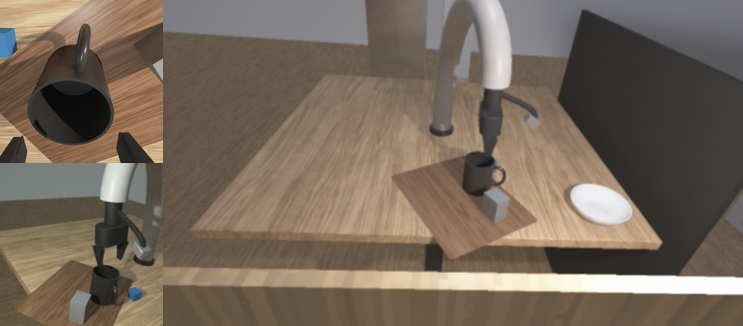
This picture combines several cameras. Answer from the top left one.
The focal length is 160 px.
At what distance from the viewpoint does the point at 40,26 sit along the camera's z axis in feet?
0.692

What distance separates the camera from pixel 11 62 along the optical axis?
23.5 centimetres

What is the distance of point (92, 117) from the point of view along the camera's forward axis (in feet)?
0.662

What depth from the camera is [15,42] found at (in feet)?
0.712

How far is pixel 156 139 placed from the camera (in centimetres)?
31.0

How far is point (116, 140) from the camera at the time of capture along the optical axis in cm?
31.3

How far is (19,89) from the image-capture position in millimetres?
258

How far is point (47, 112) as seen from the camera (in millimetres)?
200

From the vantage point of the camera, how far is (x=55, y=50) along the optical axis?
0.226 metres

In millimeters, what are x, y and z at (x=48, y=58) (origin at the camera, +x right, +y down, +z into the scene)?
(-48, -34, 232)
